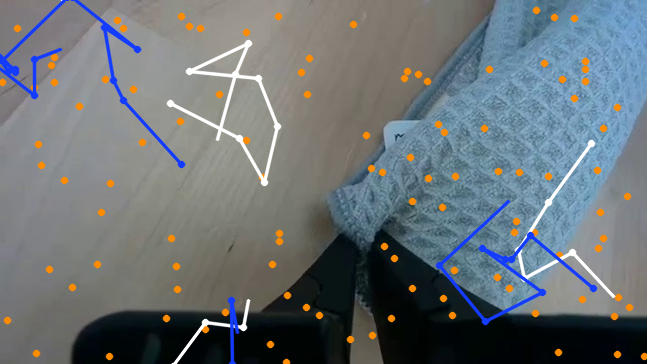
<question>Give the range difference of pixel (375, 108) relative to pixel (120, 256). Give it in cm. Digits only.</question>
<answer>3.6</answer>
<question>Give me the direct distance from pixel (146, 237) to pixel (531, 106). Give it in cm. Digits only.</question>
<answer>12.2</answer>
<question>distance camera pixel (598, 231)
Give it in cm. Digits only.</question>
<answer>15.2</answer>
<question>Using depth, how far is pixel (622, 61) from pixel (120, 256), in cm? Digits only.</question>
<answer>16.9</answer>
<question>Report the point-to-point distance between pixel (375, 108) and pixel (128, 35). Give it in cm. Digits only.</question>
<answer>8.1</answer>
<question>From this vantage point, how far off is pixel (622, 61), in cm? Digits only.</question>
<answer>11.2</answer>
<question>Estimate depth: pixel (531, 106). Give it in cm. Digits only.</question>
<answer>10.4</answer>
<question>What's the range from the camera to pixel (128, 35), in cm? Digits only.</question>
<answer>9.5</answer>
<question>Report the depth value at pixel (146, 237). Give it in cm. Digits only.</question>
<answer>8.7</answer>
